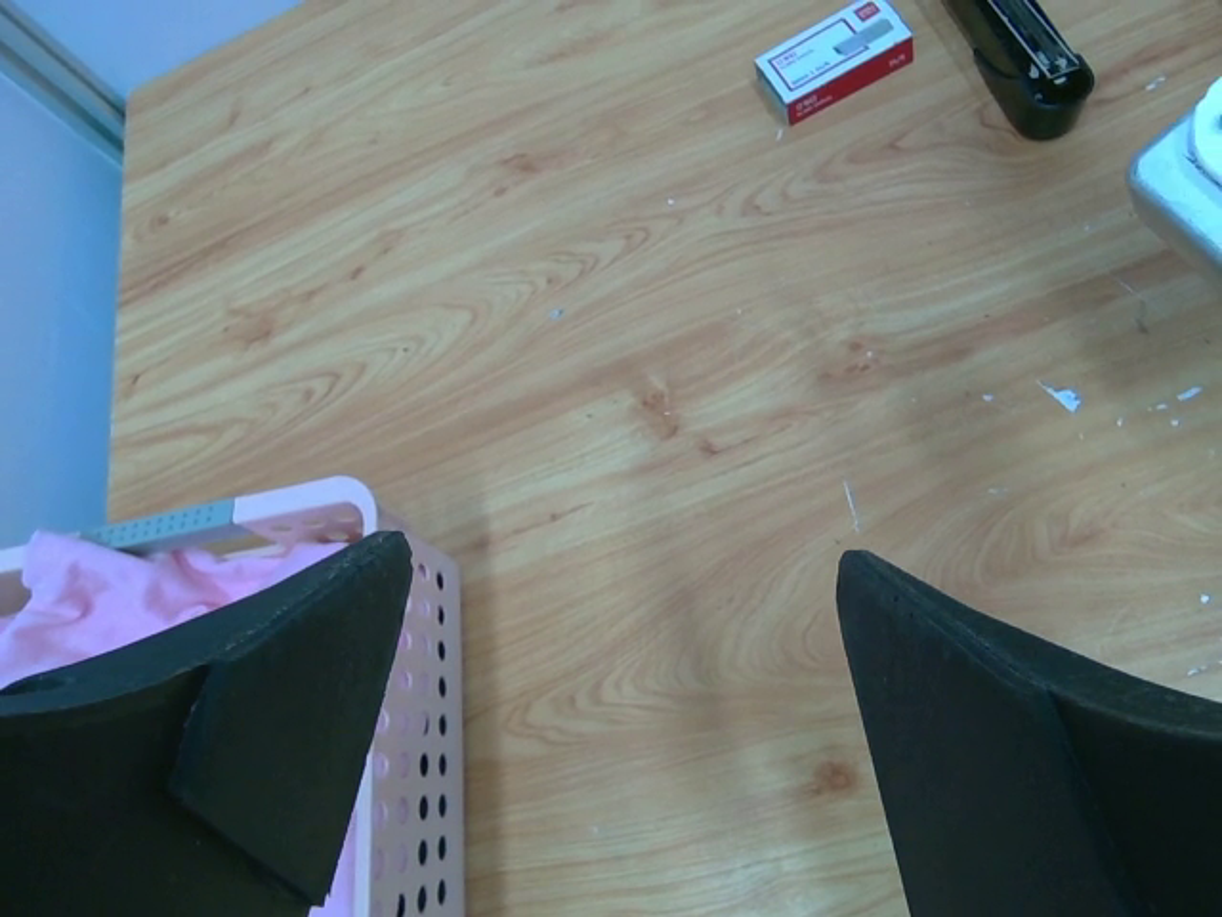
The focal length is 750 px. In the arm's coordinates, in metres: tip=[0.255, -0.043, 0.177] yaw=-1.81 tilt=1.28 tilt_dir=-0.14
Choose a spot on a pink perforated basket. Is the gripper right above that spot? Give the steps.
Pink perforated basket: pixel (401, 868)
Where the gripper would land: (748, 667)
Error right in the image ≈ -0.112 m
Error up in the image ≈ -0.072 m
Image right, in the arm's axes = (cos(yaw), sin(yaw)) = (cos(-1.81), sin(-1.81)) = (-0.237, -0.972)
Image up, in the arm's axes = (-sin(yaw), cos(yaw)) = (0.972, -0.237)
Move = error right × image right + error up × image up = -0.112 × (-0.237, -0.972) + (-0.072) × (0.972, -0.237) = (-0.043, 0.126) m
Goal = tip + move = (0.255, -0.043) + (-0.043, 0.126) = (0.212, 0.083) m
Distance to move = √((-0.043)² + 0.126²) = 0.133 m
Lined up (within 0.02 m)? 0.133 ≥ 0.02, so no
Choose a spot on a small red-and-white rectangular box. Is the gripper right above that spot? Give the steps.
Small red-and-white rectangular box: pixel (846, 52)
Where the gripper would land: (748, 667)
Error right in the image ≈ 0.065 m
Error up in the image ≈ 0.292 m
Image right, in the arm's axes = (cos(yaw), sin(yaw)) = (cos(-1.81), sin(-1.81)) = (-0.237, -0.972)
Image up, in the arm's axes = (-sin(yaw), cos(yaw)) = (0.972, -0.237)
Move = error right × image right + error up × image up = 0.065 × (-0.237, -0.972) + 0.292 × (0.972, -0.237) = (0.268, -0.132) m
Goal = tip + move = (0.255, -0.043) + (0.268, -0.132) = (0.523, -0.175) m
Distance to move = √(0.268² + (-0.132)²) = 0.299 m
Lined up (within 0.02 m)? 0.299 ≥ 0.02, so no
